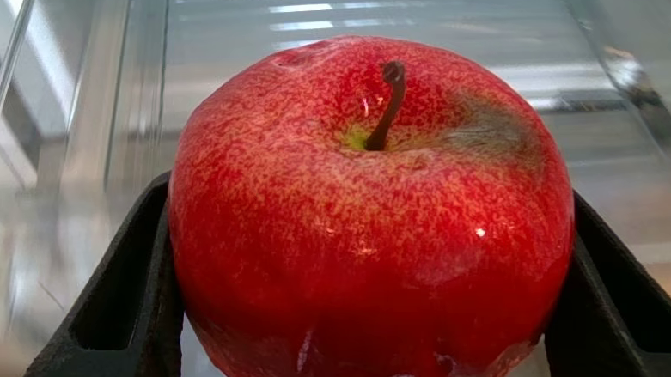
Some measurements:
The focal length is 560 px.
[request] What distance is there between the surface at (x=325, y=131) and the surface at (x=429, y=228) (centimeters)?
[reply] Approx. 2.5 cm
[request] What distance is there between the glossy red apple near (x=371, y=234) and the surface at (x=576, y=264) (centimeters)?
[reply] Approx. 3.8 cm
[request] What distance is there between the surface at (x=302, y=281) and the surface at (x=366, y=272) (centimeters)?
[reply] Approx. 0.9 cm
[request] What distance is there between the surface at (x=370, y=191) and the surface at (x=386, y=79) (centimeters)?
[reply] Approx. 3.0 cm
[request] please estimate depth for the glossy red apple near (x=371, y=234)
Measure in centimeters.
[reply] Approx. 7.3 cm
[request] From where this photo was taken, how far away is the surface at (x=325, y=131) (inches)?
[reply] Approx. 3.5 in
